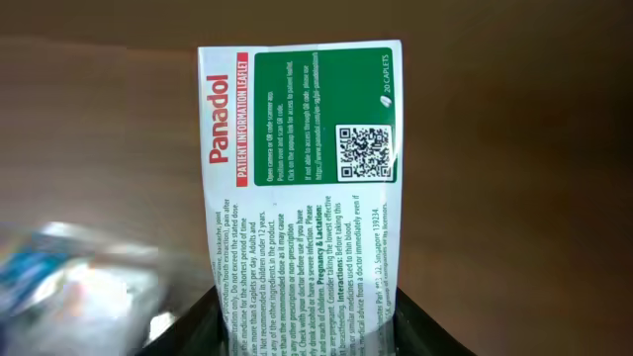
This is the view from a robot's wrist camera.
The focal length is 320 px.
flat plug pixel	Not in this picture.
point-to-point distance the surface at (545, 178)–the surface at (620, 170) (mm)	112
the surface at (231, 243) depth estimate (mm)	76
the Panadol box at (296, 169) camera distance (mm)	75
